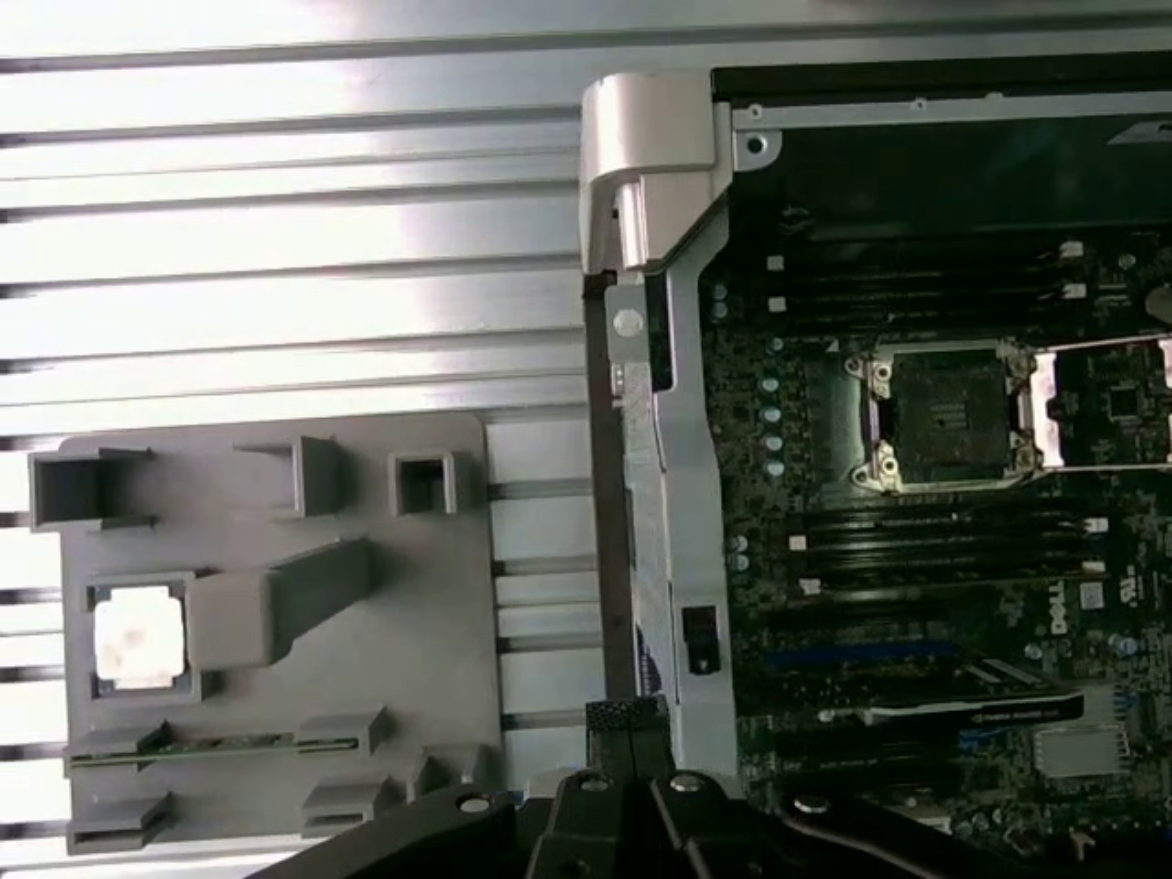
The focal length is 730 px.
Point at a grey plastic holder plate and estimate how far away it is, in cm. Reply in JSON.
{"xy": [409, 651], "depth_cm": 37.0}
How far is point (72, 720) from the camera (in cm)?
36.5
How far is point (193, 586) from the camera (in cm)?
23.2
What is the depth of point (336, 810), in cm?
34.3
